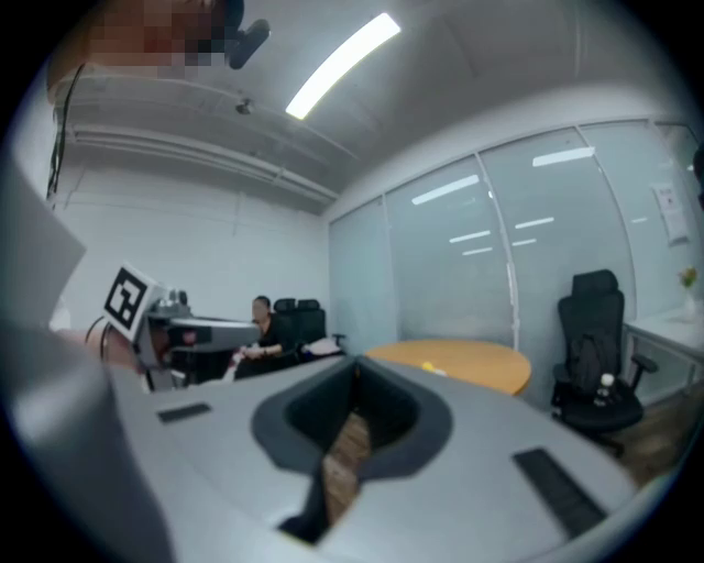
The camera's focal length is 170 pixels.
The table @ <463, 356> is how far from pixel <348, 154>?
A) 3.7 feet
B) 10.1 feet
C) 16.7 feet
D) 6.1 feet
B
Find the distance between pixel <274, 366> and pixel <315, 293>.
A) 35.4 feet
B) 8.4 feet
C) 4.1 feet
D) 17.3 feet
C
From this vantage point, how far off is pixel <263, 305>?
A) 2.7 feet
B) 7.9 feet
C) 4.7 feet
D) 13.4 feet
C
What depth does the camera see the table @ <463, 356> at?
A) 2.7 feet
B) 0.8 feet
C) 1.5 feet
A
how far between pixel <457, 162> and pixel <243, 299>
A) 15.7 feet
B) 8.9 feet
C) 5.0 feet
B
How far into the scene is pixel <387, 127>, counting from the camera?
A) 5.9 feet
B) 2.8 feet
A
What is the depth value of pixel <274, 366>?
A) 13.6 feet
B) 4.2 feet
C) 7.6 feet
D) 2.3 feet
B
